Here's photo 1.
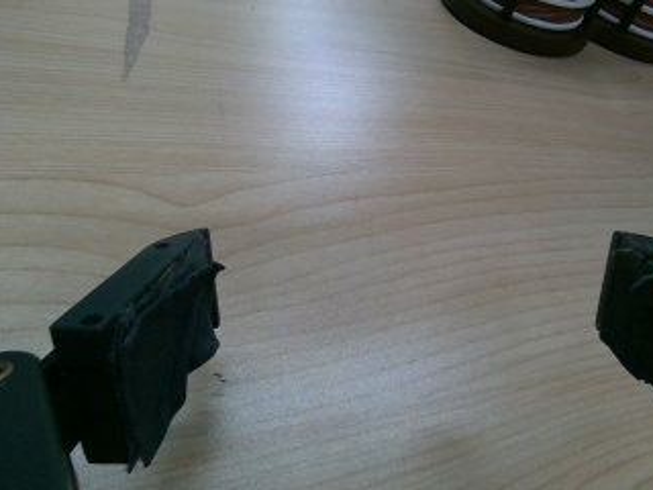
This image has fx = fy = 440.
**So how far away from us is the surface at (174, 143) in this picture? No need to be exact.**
161mm

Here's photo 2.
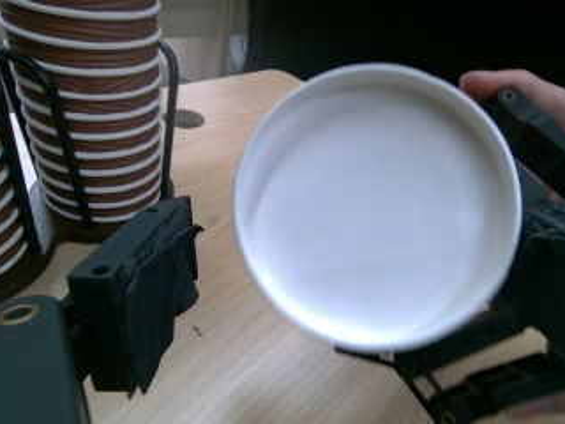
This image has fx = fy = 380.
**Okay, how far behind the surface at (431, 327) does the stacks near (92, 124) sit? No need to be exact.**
158mm

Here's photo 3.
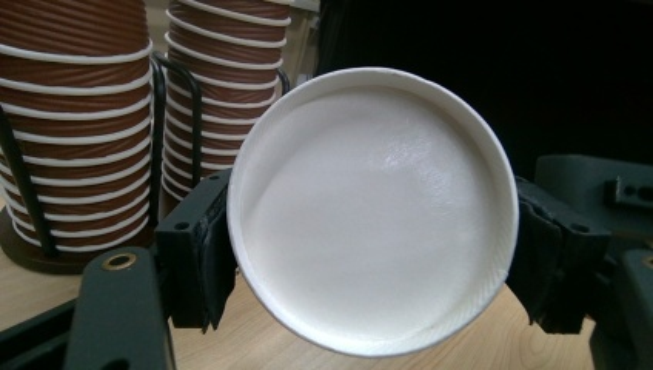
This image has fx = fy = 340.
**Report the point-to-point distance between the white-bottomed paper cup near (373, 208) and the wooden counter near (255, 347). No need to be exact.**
171mm

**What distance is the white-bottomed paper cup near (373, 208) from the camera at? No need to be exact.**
89mm

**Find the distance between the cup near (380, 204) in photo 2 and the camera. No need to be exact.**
100mm

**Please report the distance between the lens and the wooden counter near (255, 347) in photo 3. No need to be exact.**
216mm

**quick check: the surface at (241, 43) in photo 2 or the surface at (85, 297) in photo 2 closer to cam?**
The surface at (85, 297) in photo 2

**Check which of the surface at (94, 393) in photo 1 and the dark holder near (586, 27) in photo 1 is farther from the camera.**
The dark holder near (586, 27) in photo 1

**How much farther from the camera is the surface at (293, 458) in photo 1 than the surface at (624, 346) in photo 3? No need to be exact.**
41mm

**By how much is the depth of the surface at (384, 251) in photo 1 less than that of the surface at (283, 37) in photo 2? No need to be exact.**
1322mm

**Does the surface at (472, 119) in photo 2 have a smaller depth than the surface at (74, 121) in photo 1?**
Yes

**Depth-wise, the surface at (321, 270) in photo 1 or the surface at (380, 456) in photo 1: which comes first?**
The surface at (380, 456) in photo 1

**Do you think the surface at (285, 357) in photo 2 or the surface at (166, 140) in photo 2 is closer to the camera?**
The surface at (285, 357) in photo 2

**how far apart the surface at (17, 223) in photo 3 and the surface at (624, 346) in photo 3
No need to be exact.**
297mm

